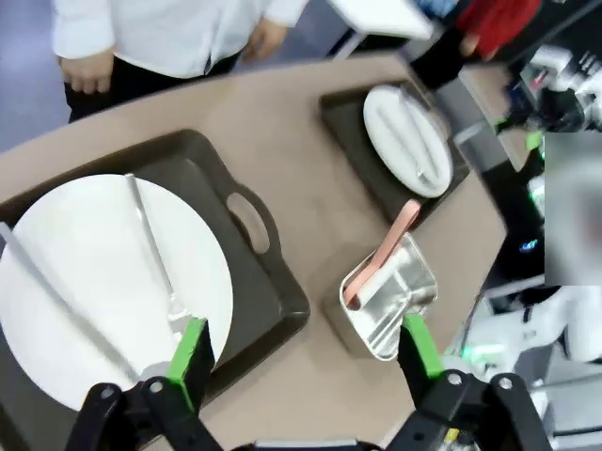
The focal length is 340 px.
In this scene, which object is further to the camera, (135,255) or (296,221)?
(296,221)

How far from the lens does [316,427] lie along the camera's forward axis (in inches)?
15.23

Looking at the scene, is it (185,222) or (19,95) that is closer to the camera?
(185,222)

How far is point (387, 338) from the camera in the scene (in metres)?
0.477

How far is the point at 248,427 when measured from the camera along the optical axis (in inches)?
13.55

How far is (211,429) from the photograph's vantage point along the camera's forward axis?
323mm

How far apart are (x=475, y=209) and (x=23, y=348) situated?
91.7 centimetres

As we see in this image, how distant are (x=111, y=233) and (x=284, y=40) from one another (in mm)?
2034

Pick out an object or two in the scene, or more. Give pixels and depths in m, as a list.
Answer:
- small steel pan (389, 302): 0.526 m

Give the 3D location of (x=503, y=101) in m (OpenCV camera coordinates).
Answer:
(1.262, -0.806, 1.749)

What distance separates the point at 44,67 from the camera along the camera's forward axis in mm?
1104

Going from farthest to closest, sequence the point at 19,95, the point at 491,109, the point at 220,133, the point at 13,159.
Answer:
1. the point at 491,109
2. the point at 19,95
3. the point at 220,133
4. the point at 13,159

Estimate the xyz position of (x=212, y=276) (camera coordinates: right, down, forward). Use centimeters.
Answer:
(-9.7, 5.1, 36.8)

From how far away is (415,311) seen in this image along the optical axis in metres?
0.508

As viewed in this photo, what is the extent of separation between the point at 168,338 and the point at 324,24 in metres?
2.596

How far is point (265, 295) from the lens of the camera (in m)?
0.418

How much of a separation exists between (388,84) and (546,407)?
1257mm

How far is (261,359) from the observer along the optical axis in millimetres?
357
